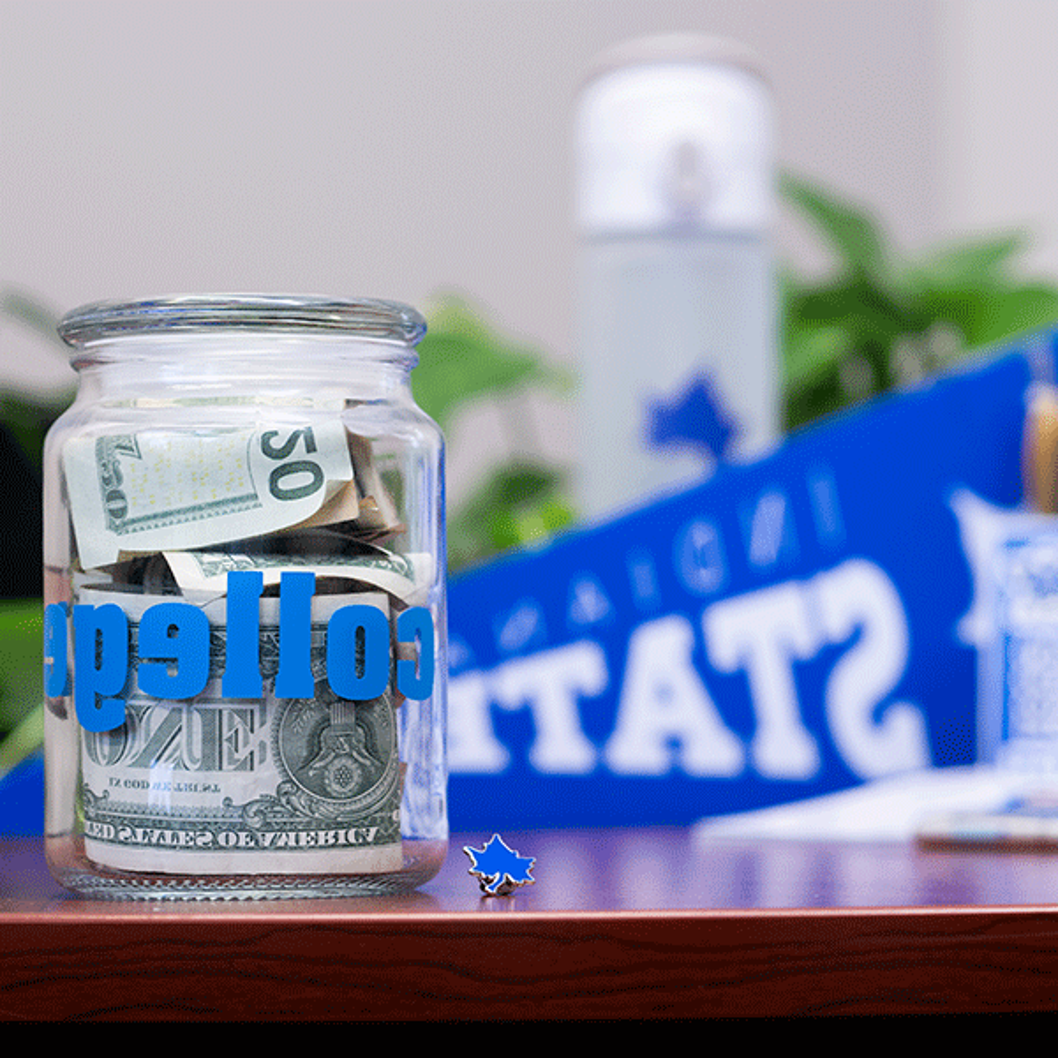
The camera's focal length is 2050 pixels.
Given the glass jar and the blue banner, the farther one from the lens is the blue banner.
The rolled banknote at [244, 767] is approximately 7 cm in width.
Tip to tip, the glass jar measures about 14 cm.
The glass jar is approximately 9 cm in width.
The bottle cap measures 8 cm across.
